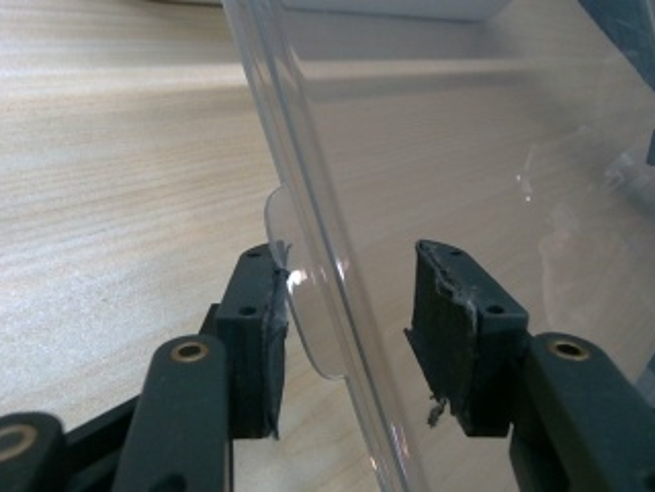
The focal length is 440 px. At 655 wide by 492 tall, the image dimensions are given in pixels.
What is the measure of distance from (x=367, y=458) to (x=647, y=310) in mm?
226

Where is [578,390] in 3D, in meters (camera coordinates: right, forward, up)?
(0.034, 0.061, -0.020)

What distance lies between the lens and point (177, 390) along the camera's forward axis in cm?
6.1

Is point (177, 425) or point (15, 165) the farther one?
point (15, 165)

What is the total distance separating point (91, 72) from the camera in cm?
14.2

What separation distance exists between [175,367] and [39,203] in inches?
3.06

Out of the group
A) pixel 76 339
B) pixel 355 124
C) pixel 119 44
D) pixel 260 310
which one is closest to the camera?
pixel 260 310

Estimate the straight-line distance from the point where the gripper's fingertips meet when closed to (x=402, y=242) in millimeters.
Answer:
72

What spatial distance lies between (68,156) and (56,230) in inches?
0.97

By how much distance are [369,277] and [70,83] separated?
0.387 ft

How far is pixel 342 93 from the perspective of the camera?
0.664 feet

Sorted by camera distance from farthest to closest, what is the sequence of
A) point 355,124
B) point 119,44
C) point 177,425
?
point 355,124, point 119,44, point 177,425

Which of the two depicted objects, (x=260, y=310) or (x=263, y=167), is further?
(x=263, y=167)

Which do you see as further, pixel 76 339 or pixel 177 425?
pixel 76 339

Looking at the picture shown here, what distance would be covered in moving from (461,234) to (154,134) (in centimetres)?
13.7

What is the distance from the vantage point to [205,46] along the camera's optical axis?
0.177 m

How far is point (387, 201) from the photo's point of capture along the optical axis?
0.188 meters

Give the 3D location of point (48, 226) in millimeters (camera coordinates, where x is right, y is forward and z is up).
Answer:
(-72, 112, 5)

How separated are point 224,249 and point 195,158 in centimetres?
3.4

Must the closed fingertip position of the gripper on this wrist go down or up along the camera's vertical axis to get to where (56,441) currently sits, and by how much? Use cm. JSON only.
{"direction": "down", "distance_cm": 1.9}

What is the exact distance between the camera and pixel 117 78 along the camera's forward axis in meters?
0.146

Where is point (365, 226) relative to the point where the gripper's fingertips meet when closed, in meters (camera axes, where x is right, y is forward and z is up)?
(0.008, 0.061, 0.014)

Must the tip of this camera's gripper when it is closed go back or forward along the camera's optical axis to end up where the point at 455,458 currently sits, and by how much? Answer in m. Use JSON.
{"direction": "forward", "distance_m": 0.025}

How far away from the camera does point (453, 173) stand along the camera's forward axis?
226 millimetres

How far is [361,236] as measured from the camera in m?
0.170

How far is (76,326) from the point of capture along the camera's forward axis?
10.5 cm

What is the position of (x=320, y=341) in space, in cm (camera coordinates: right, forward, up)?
(-0.2, 11.6, -2.5)
